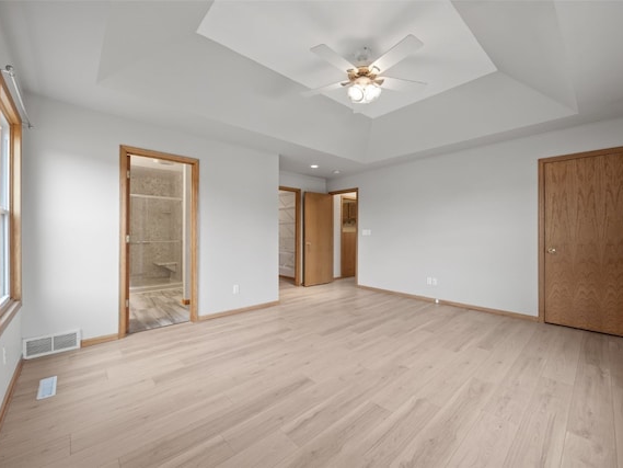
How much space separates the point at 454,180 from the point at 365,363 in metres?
3.30

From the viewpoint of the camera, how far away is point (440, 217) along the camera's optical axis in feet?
14.8

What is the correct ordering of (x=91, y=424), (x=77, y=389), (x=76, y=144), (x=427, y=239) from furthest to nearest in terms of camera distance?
(x=427, y=239), (x=76, y=144), (x=77, y=389), (x=91, y=424)

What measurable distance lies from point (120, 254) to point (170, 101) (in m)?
1.72

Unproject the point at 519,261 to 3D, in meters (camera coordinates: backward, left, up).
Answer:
(-3.68, -2.84, -0.37)

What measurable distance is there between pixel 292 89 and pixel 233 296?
282 cm

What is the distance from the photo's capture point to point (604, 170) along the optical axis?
3.09 m

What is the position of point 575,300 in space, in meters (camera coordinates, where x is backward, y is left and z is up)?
(-3.26, -3.21, -0.81)

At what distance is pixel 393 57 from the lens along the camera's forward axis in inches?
89.1

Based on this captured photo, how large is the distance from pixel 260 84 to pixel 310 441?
3.20m

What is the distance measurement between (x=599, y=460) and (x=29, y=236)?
4433mm

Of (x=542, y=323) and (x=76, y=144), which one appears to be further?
(x=542, y=323)

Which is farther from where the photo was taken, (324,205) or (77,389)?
(324,205)

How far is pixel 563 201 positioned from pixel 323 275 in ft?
14.1

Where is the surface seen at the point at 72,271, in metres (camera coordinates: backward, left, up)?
(-2.85, 2.38, -0.37)

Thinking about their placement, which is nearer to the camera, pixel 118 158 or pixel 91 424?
pixel 91 424

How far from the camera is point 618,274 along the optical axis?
9.88 feet

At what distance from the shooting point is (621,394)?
1943 mm

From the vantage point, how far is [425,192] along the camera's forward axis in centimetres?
472

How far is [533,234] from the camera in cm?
356

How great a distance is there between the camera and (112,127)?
306 centimetres

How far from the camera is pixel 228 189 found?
12.9 feet

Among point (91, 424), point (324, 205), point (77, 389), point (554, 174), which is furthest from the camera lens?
point (324, 205)
